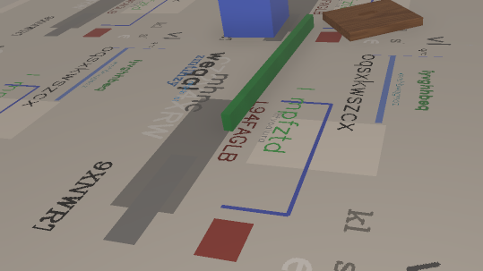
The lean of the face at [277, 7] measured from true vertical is 0 degrees.
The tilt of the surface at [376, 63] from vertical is 90 degrees.
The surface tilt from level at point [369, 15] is 2 degrees.
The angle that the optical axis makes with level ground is 33 degrees.
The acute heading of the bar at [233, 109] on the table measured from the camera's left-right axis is 66 degrees.
